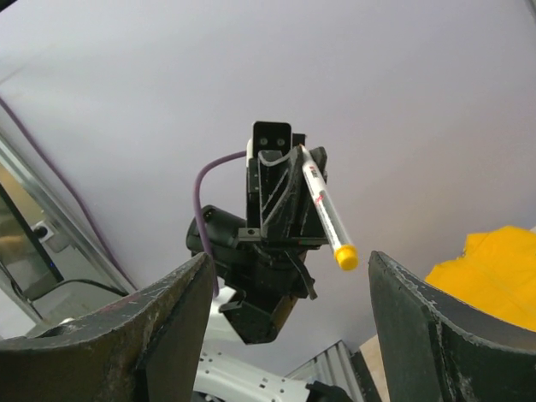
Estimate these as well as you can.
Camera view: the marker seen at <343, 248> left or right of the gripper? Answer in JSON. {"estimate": "right"}
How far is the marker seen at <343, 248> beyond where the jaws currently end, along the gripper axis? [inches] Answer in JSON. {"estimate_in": 0.6}
